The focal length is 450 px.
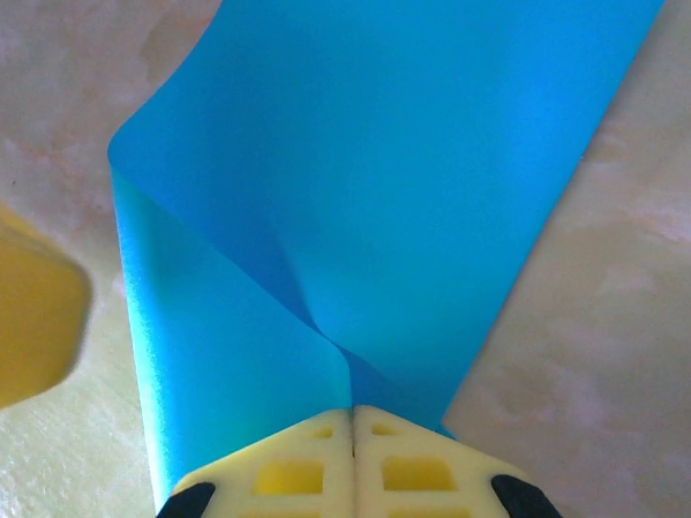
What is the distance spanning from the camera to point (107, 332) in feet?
0.388

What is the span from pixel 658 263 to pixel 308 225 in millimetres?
71

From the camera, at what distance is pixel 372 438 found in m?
0.076

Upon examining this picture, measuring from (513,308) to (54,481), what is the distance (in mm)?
124

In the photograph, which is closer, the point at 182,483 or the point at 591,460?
the point at 182,483

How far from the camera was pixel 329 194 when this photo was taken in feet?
0.333

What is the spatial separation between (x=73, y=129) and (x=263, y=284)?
80 millimetres

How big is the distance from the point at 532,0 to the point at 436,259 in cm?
5.9

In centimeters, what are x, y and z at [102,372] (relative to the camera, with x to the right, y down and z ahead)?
(-6.4, 3.0, 11.7)

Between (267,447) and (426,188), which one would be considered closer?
(267,447)

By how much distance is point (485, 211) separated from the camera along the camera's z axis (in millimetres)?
92

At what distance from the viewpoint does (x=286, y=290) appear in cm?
10.2

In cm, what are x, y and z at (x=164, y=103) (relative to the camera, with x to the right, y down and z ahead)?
(-4.9, -4.2, 12.0)

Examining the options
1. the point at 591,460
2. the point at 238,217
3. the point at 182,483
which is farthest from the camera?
the point at 238,217

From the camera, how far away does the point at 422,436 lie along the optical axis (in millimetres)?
77

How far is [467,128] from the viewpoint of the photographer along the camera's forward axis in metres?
0.094

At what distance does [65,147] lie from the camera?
0.130m

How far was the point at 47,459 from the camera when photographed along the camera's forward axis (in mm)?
119

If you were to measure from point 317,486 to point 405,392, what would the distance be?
2.8cm

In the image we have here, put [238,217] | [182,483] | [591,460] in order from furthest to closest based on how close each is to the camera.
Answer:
[238,217], [591,460], [182,483]

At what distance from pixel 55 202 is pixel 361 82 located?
0.095 meters

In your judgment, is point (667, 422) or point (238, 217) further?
point (238, 217)

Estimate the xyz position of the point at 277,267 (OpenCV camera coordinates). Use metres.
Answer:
(-0.016, 0.002, 0.103)
